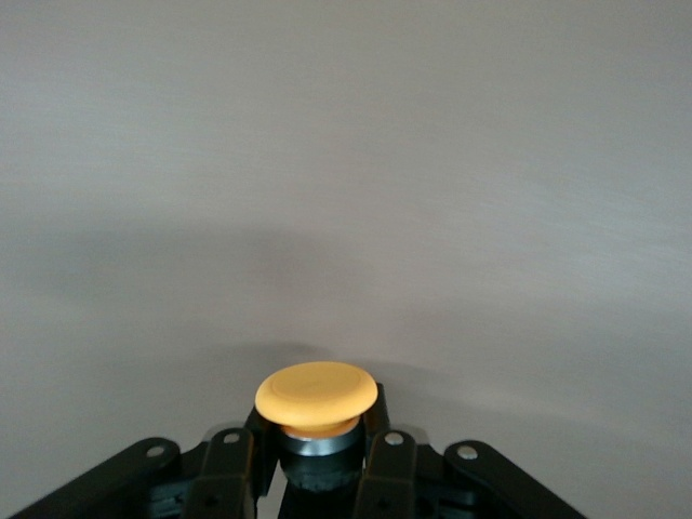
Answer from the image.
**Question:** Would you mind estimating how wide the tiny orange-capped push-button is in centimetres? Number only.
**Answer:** 3.6

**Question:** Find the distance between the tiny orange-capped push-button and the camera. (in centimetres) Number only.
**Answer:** 12.4

